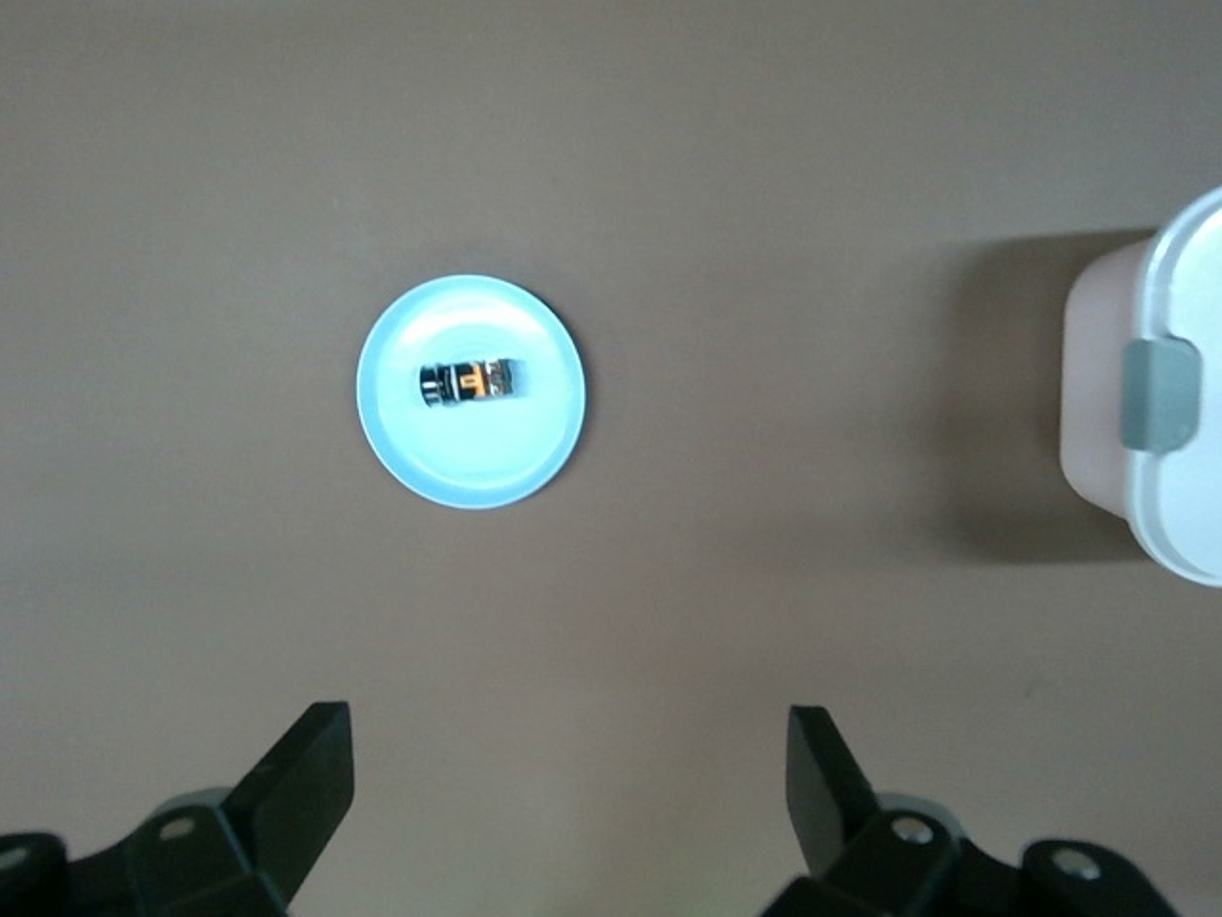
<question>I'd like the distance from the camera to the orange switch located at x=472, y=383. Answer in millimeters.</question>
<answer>566</answer>
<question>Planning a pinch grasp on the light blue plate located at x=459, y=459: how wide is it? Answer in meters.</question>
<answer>0.185</answer>
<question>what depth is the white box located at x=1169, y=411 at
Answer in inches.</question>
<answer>16.7</answer>
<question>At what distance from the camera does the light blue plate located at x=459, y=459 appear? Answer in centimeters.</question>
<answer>60.6</answer>
